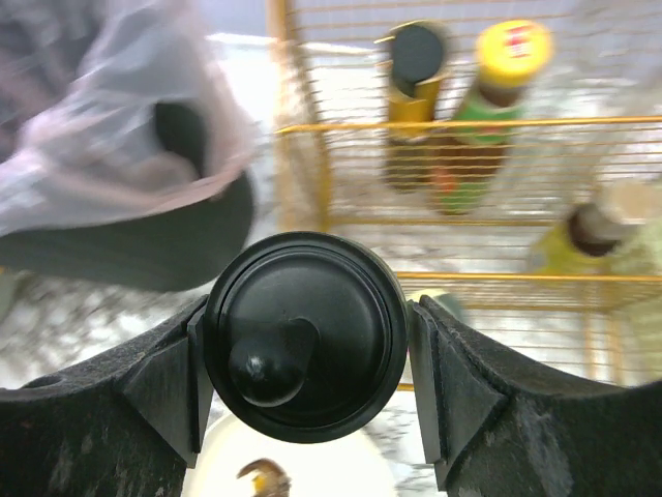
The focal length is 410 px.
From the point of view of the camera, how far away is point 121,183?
0.642 ft

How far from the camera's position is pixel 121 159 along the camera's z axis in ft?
0.597

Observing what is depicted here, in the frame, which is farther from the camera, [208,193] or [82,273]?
[82,273]

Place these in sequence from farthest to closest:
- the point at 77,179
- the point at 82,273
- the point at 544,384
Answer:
the point at 82,273, the point at 77,179, the point at 544,384

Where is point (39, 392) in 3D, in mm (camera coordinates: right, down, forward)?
(-46, 22, 62)

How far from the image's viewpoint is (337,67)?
476 millimetres

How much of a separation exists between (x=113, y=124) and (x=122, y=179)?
0.098 ft

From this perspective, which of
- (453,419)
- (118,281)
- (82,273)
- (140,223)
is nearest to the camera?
(453,419)

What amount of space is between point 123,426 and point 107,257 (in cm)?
23.1

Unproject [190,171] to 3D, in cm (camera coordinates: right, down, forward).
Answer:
(-8.8, -4.9, 24.9)

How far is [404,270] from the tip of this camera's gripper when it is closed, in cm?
27.0

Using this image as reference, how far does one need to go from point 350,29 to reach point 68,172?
0.384 m

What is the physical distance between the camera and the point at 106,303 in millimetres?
442

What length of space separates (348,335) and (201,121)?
166mm

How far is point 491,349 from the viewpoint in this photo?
0.091 metres

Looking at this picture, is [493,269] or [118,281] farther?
[493,269]

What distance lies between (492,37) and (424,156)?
0.324 feet

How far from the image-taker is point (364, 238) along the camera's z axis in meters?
0.423

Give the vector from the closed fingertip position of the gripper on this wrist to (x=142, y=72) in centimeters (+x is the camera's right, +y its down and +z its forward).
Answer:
(-8.0, -9.9, 3.1)

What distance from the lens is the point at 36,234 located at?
20.8 centimetres

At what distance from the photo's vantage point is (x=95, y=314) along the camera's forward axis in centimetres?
44.0

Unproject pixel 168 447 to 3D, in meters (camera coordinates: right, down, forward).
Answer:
(-0.038, 0.045, 0.091)

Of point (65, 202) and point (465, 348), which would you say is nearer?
point (465, 348)

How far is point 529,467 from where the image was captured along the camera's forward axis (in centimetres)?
6.0

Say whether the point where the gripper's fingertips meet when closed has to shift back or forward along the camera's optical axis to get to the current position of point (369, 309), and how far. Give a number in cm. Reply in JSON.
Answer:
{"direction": "back", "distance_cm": 2.9}

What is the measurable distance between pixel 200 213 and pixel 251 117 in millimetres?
208

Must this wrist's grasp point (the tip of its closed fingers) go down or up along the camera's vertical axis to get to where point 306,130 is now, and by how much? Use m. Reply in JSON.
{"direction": "up", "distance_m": 0.090}
